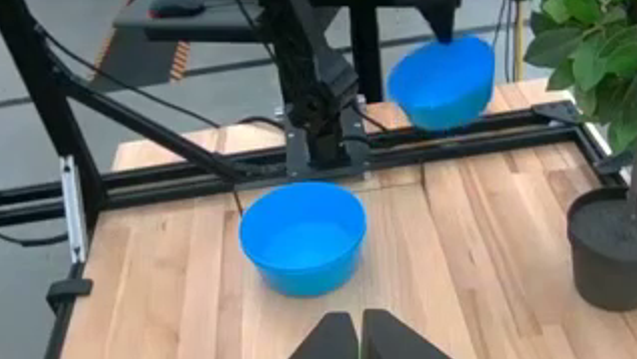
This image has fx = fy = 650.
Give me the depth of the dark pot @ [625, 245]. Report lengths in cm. 67.9 centimetres.
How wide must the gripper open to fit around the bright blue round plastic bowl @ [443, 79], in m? 0.115 metres.
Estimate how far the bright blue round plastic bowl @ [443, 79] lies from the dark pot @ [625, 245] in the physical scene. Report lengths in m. 0.265 metres.
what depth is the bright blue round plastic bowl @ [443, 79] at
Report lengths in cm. 73.9 centimetres.
